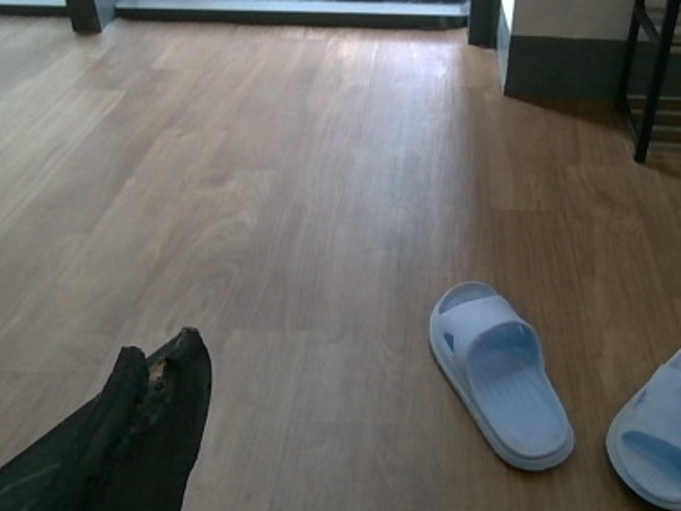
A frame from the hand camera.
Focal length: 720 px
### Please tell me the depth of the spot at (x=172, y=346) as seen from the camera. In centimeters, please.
9.3 centimeters or so.

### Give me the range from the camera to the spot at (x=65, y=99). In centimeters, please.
It's 131.7 centimeters away.

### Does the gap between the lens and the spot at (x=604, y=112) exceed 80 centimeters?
yes

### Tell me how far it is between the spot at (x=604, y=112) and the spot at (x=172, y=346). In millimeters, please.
It's about 1205 millimeters.

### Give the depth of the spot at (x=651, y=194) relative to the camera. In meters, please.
I'd estimate 0.962 meters.

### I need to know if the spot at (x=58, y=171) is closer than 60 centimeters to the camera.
no

